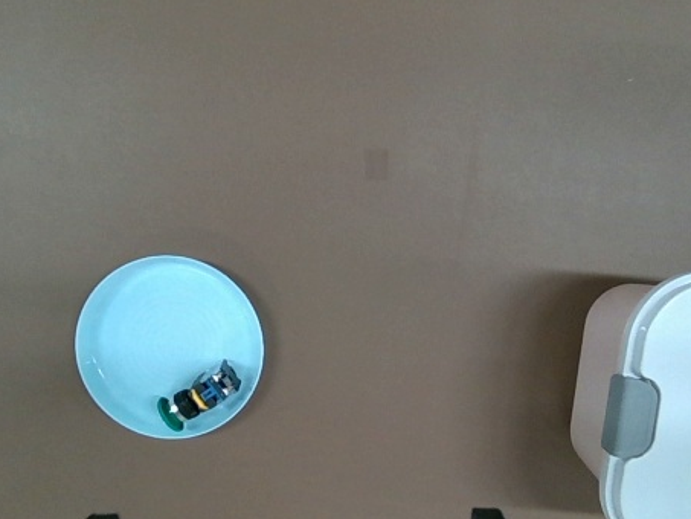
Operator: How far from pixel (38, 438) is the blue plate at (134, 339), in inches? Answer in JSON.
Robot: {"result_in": 5.9}
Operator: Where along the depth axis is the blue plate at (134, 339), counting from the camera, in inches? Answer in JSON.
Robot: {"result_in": 23.1}
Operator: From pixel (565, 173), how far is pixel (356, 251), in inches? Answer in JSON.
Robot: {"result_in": 8.7}
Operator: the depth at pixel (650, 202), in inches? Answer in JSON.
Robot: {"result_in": 23.6}
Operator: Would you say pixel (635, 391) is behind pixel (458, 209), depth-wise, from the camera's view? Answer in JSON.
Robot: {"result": false}
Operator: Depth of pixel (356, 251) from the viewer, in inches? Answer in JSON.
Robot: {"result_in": 23.3}
